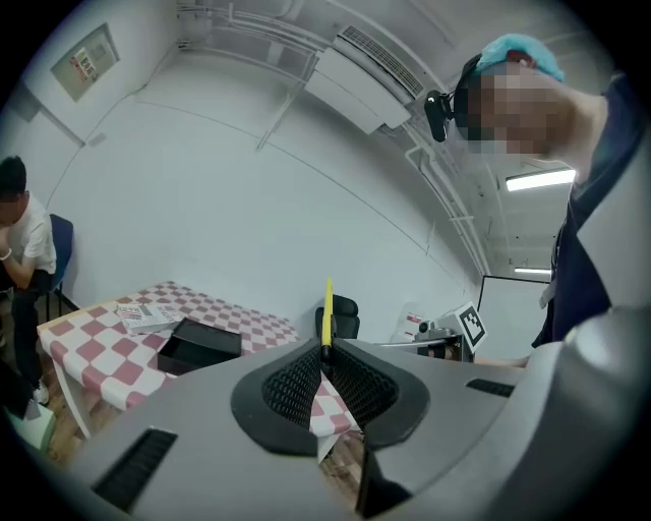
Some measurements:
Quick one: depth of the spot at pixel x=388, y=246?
~5.9 feet.
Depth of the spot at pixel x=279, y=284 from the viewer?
~4.1 feet.
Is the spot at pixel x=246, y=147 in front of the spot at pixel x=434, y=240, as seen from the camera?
Yes.
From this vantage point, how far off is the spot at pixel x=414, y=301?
~6.5 feet.
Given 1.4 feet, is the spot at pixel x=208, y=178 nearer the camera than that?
No.
